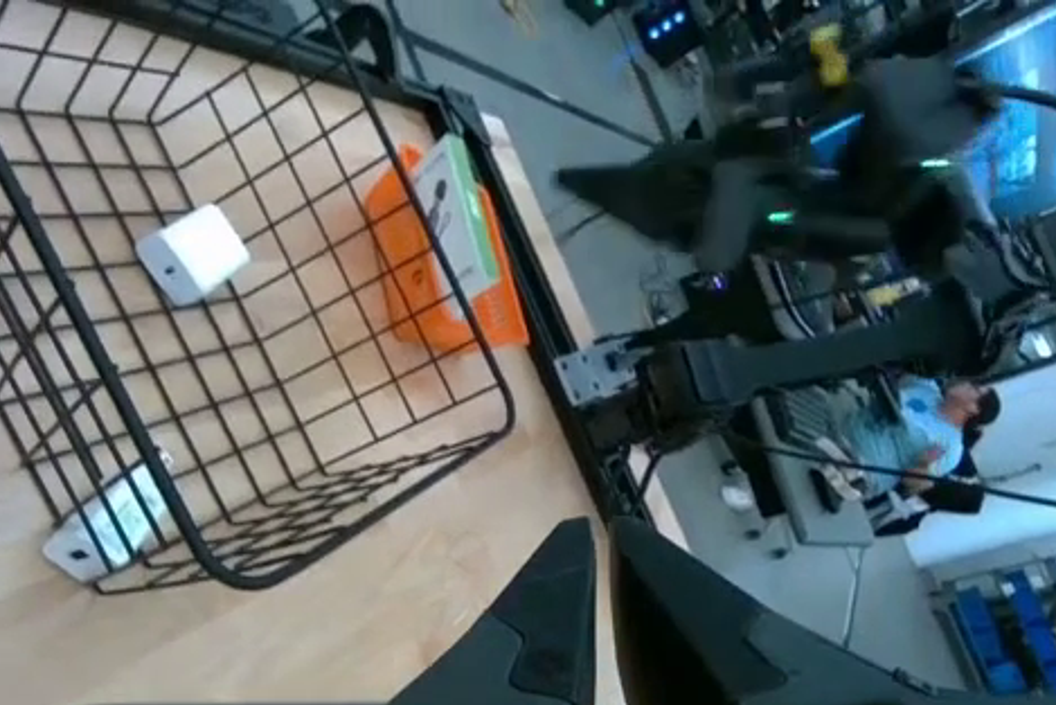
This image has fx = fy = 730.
A grasp on the white plug-in charger block located at (194, 255) requires a jaw opening of about 51 mm.
